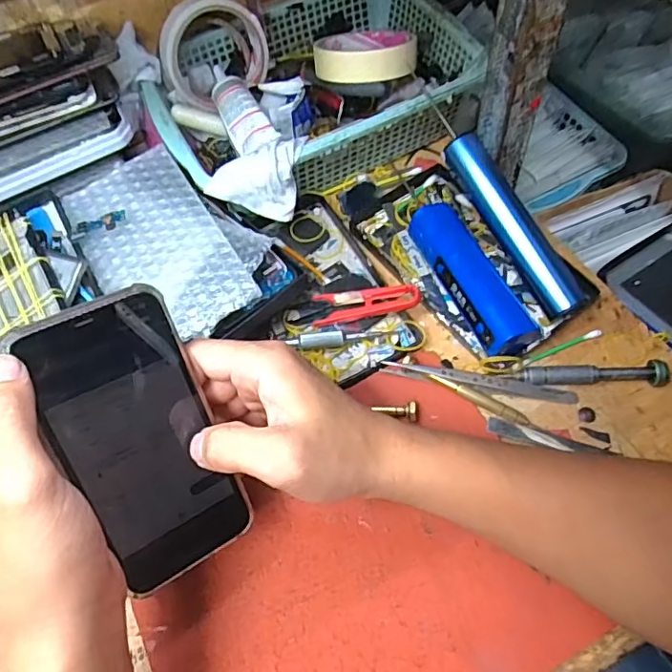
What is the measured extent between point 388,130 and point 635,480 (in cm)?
31.5

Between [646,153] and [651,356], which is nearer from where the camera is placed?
[651,356]

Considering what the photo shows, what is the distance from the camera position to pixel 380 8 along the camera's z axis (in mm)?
518

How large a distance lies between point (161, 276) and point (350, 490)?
0.20m

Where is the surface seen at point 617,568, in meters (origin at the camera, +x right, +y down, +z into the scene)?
(0.140, 0.116, 0.266)

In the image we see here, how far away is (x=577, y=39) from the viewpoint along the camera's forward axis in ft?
2.07

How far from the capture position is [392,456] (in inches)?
10.82

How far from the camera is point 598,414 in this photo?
36.1 cm

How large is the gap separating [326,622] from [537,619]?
0.12 meters

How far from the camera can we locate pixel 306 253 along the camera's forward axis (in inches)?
17.52

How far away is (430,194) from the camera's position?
1.514ft

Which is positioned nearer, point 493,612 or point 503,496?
point 503,496

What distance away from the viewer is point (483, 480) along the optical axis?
0.27 meters

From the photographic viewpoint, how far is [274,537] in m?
0.34

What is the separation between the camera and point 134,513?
0.900 feet

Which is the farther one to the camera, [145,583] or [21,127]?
[21,127]

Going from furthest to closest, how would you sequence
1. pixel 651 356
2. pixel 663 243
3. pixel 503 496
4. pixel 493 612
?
1. pixel 663 243
2. pixel 651 356
3. pixel 493 612
4. pixel 503 496

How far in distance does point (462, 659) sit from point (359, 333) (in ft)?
0.70

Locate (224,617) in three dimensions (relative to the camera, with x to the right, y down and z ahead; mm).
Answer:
(-67, 169, 320)

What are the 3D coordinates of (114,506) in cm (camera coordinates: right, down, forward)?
(-11.2, 8.6, 26.9)

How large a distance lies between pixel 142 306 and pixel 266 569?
180mm

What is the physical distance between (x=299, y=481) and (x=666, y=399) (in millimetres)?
269

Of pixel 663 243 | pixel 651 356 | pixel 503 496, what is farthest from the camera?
pixel 663 243
